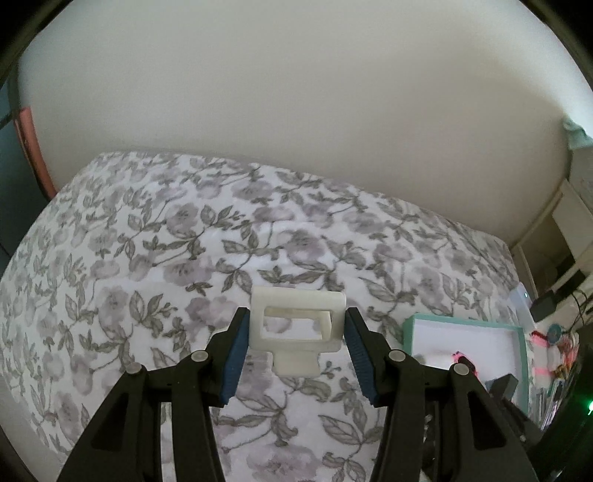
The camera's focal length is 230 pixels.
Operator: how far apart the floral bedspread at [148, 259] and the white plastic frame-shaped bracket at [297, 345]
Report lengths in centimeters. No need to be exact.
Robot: 29 cm
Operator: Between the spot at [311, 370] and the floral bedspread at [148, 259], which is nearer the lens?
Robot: the spot at [311, 370]
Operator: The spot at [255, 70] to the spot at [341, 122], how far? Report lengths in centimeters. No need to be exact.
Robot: 21 cm
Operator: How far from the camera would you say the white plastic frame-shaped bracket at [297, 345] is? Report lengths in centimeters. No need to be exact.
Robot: 11 cm
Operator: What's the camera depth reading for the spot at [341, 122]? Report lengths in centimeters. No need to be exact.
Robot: 39 cm
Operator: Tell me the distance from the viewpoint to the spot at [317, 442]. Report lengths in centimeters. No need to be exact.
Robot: 19 cm
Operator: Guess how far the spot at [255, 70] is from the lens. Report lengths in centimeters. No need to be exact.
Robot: 33 cm
